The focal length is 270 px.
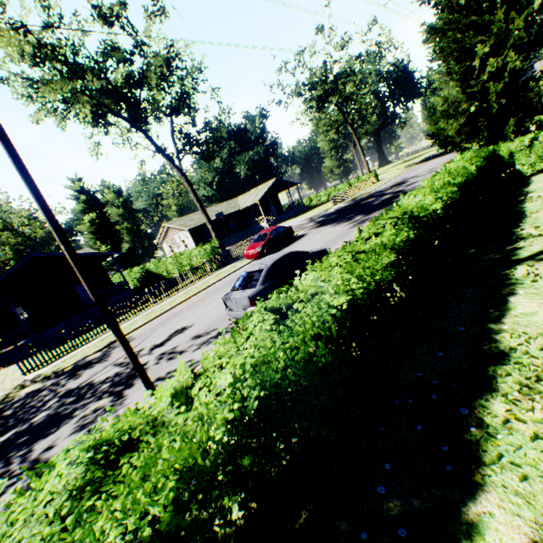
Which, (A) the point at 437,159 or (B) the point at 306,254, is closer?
(B) the point at 306,254

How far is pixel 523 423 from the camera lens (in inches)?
124

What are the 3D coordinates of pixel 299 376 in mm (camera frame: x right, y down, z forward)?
(306, 1130, 2928)

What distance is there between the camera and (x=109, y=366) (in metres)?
10.7

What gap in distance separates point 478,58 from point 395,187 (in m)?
13.1

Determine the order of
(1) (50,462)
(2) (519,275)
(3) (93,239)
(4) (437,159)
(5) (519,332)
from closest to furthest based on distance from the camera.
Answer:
(1) (50,462) < (5) (519,332) < (2) (519,275) < (4) (437,159) < (3) (93,239)

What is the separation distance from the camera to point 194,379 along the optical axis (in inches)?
118

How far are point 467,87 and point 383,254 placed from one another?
18.9 metres

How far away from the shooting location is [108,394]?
27.1 feet

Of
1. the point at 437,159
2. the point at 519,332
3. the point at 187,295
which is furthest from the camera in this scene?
the point at 437,159

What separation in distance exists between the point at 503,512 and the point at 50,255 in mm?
26766

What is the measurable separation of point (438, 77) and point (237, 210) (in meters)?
30.1

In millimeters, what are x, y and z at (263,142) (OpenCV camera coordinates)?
(-1778, -28347, 59875)

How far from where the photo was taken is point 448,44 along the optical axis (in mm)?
16422

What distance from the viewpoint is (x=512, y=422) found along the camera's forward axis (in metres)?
3.21

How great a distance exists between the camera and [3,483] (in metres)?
2.22

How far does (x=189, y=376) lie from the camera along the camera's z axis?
134 inches

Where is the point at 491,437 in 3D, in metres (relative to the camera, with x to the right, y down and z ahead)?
(2.55, 1.92, 3.14)

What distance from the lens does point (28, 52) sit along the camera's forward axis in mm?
16219

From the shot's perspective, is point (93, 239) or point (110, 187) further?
point (110, 187)

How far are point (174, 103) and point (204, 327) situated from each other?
24291 mm

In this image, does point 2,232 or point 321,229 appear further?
point 2,232

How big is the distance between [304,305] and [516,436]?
2.78m
